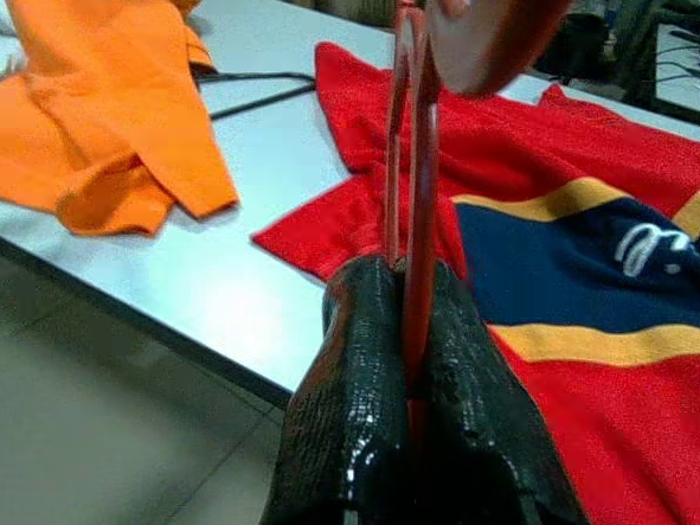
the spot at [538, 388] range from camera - 20 cm
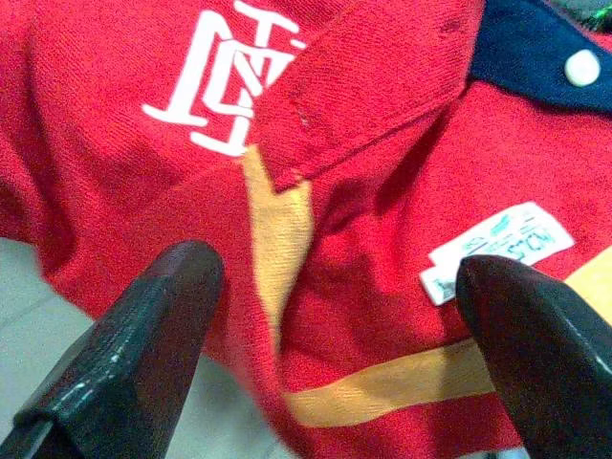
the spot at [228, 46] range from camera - 15 cm
